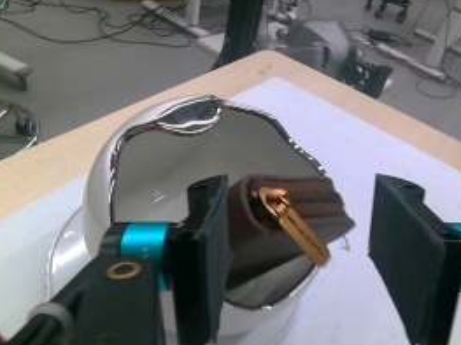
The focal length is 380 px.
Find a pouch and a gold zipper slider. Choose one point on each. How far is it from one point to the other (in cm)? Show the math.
Pouch: at (263, 247), depth ≈ 14.6 cm
Gold zipper slider: at (274, 197), depth ≈ 14.1 cm
Gap in the image plane ≈ 2.0 cm
Depth gap = 14.6 - 14.1 = 0.5 cm
Total distance = √(gap in the image plane² + depth gap²) = √(2.0² + 0.5²) = 2.1 cm
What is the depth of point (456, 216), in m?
0.382
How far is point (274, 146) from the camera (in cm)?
24.4
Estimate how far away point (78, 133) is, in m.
0.366
